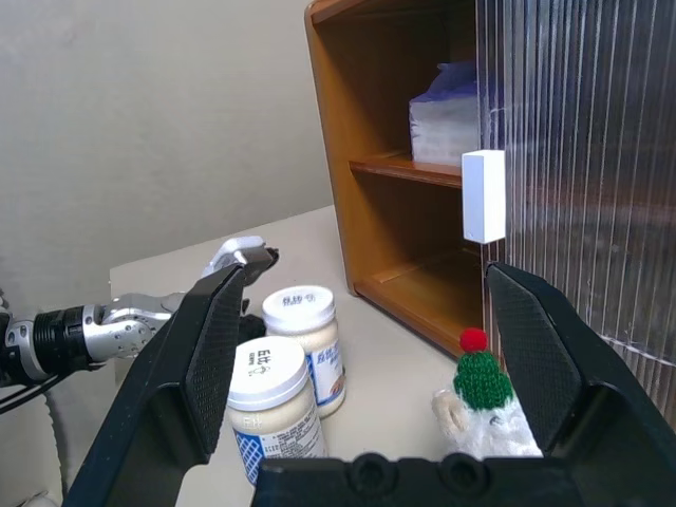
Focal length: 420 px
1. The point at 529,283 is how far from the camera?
9 centimeters
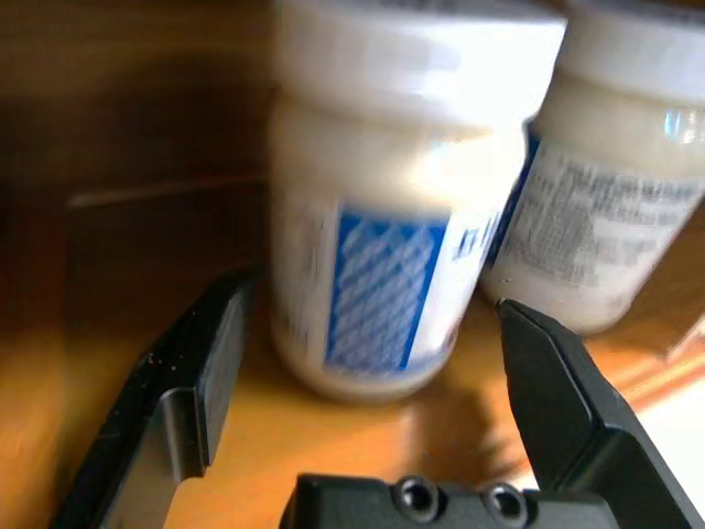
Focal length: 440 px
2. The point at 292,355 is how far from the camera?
11 centimeters
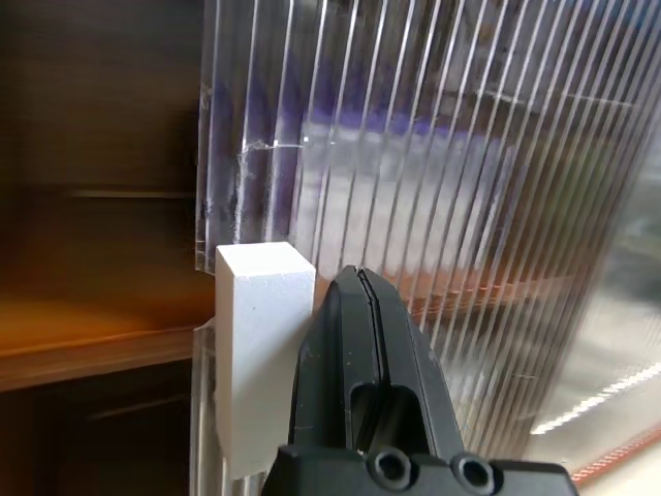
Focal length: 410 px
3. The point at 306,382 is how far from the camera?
7 centimeters
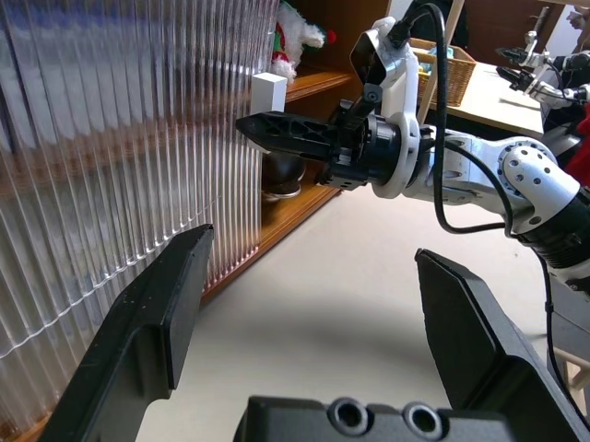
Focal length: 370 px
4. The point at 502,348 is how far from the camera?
7 centimeters
